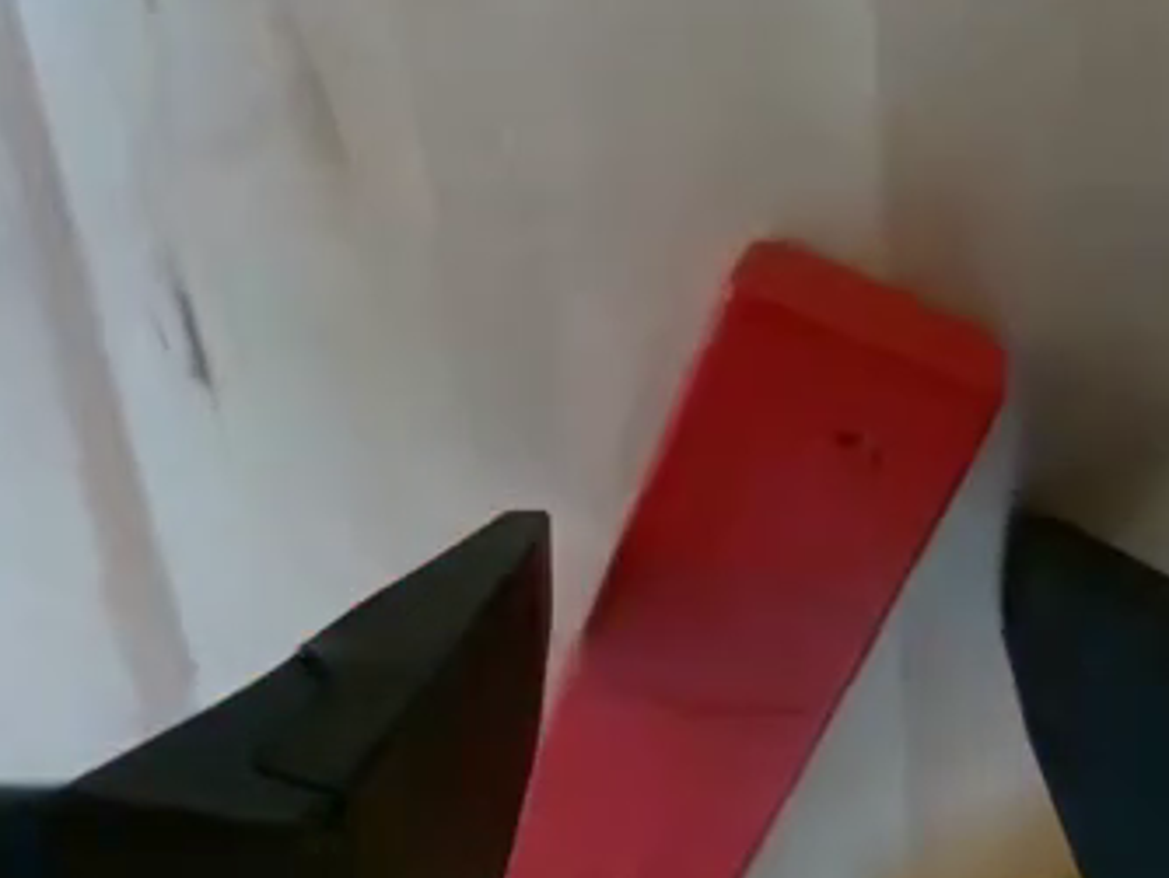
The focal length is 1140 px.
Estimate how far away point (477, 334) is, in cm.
11.0
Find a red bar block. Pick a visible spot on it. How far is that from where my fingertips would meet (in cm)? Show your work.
Where the fingertips would meet: at (799, 572), depth ≈ 11.0 cm
Red bar block: at (845, 393), depth ≈ 8.7 cm
Forward = object depth - fingertip depth = 8.7 - 11.0 = -2.3 cm
Right of the fingertips ≈ 0.1 cm
Down from the fingertips ≈ -1.8 cm
Total distance = √(forward² + right² + down²) = √((-2.3)² + 0.1² + (-1.8)²) = 2.9 cm
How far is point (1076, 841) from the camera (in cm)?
9.3
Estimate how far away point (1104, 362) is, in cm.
9.6
